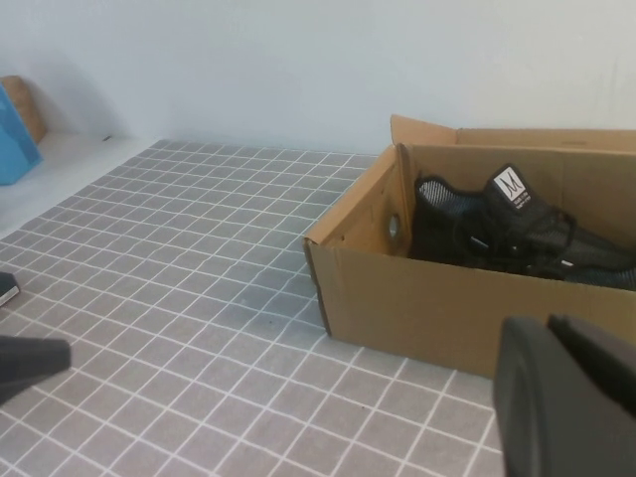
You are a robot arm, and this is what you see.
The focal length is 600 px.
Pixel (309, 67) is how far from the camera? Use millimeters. 973 millimeters.
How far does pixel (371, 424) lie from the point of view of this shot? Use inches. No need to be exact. Approximately 21 inches.
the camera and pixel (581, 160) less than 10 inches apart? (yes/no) No.
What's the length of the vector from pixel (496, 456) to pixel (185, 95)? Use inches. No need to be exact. About 36 inches, straight-line.
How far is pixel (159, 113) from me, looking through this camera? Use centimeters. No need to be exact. Roughly 124 centimeters from the viewpoint.
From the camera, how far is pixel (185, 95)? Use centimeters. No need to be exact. 116 centimeters from the camera.
